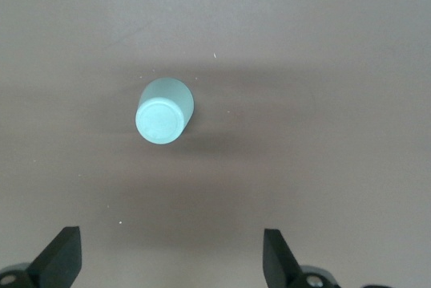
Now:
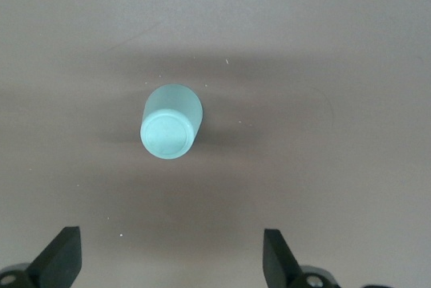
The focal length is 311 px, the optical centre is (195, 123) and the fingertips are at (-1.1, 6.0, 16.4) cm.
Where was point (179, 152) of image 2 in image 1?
[171, 136]
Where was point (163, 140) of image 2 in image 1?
[156, 126]
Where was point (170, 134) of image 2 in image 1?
[163, 120]
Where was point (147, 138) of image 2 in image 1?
[142, 124]
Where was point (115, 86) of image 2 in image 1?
[112, 80]
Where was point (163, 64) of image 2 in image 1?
[156, 59]
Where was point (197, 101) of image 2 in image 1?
[188, 93]
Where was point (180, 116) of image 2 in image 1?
[172, 104]
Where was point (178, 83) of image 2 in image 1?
[170, 77]
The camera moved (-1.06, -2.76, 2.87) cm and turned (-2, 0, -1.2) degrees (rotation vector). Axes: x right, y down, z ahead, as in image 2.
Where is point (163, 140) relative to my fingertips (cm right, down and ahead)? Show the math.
Match in image 1: (156, 126)
Lens distortion: small
With the camera's turn undone = (156, 126) rotated by (2, 0, 1.2) degrees = (156, 114)
Parallax in y = 114 - 140 = -26 px
Pixels from centre = 114 - 123 = -9 px
Depth = (focal length * move down - pixels from centre * move ahead) / parallax = (311 * (-2.76) - (-9) * 2.87) / (-26) = (-858.36 - (-25.83)) / (-26) = -832.53 / (-26) = 32.0 cm
Right of the camera = (x - centre x) * depth / focal length = (163 - 195) * 32.0 / 311 = -3.3 cm
Down from the camera = (y - centre y) * depth / focal length = (140 - 123) * 32.0 / 311 = 1.7 cm
Offset = (right, down, depth) - fingertips = (-3.3, 1.7, 32.0) - (-1.1, 6.0, 16.4) = (-2.2, -4.3, 15.6) cm
Between the fingers? no
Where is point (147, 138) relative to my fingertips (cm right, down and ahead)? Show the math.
Match in image 1: (142, 124)
Lens distortion: small
With the camera's turn undone = (142, 124) rotated by (2, 0, 1.2) degrees = (142, 112)
Parallax in y = 112 - 138 = -26 px
Pixels from centre = 112 - 123 = -11 px
Depth = (focal length * move down - pixels from centre * move ahead) / parallax = (311 * (-2.76) - (-11) * 2.87) / (-26) = (-858.36 - (-31.57)) / (-26) = -826.79 / (-26) = 31.8 cm
Right of the camera = (x - centre x) * depth / focal length = (147 - 195) * 31.8 / 311 = -4.9 cm
Down from the camera = (y - centre y) * depth / focal length = (138 - 123) * 31.8 / 311 = 1.5 cm
Offset = (right, down, depth) - fingertips = (-4.9, 1.5, 31.8) - (-1.1, 6.0, 16.4) = (-3.8, -4.5, 15.4) cm
Between the fingers? no
